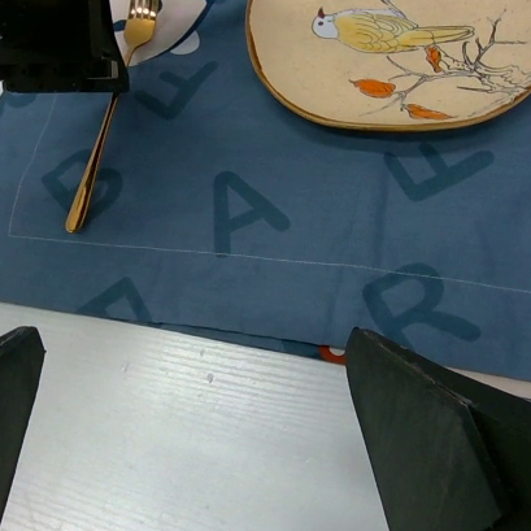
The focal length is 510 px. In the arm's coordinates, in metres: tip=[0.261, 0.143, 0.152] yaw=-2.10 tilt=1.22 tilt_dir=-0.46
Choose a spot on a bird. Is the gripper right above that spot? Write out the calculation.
Bird: pixel (403, 35)
Spot straight below the gripper: (246, 396)
Offset right in the picture ≈ 0.116 m
Offset up in the picture ≈ 0.230 m
Picture right, in the arm's axes = (cos(yaw), sin(yaw)) = (cos(-2.10), sin(-2.10)) = (-0.505, -0.863)
Picture up, in the arm's axes = (-sin(yaw), cos(yaw)) = (0.863, -0.505)
Move = offset right × picture right + offset up × picture up = 0.116 × (-0.505, -0.863) + 0.230 × (0.863, -0.505) = (0.140, -0.216) m
Target = tip + move = (0.261, 0.143) + (0.140, -0.216) = (0.401, -0.073) m
Length of the move = √(0.140² + (-0.216)²) = 0.257 m
Lined up (within 0.02 m)? 0.257 ≥ 0.02, so no
